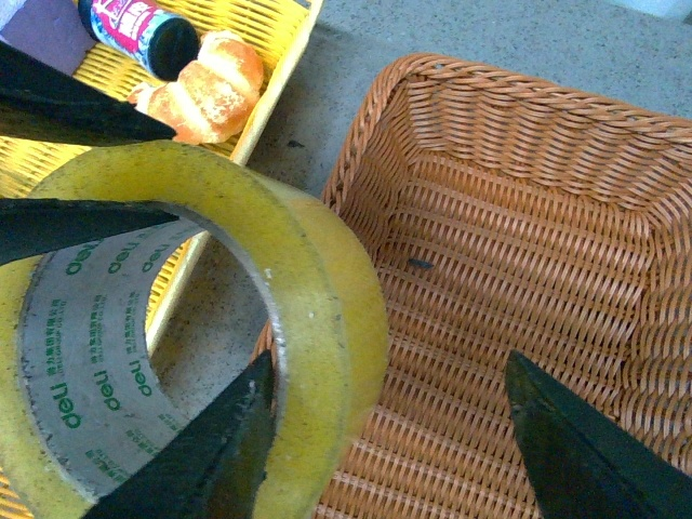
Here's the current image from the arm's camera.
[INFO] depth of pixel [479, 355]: 0.263 m.
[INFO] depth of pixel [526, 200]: 0.287 m.
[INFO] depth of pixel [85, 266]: 0.126 m.
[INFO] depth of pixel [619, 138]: 0.247 m.
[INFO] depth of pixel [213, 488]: 0.064 m.
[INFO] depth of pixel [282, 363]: 0.095 m.
